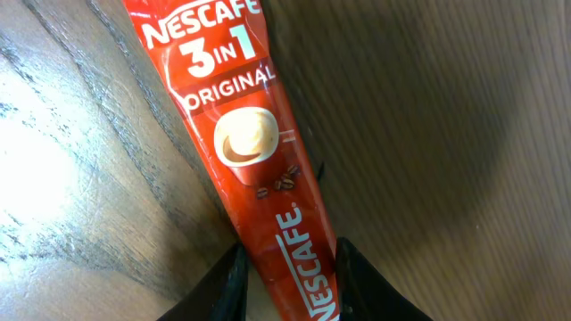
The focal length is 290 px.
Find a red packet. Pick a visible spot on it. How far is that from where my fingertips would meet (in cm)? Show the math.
Where the fingertips would meet: at (282, 265), depth: about 9.5 cm
Red packet: at (202, 36), depth: about 6.8 cm
Forward = object depth - fingertip depth = 6.8 - 9.5 = -2.7 cm
Right of the fingertips: about -1.9 cm
Down from the fingertips: about -6.4 cm
Total distance = sqrt(forward^2 + right^2 + down^2) = sqrt((-2.7)^2 + (-1.9)^2 + (-6.4)^2) = 7.2 cm
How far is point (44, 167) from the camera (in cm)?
7.3
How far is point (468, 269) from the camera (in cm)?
13.8
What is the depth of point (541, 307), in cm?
16.7
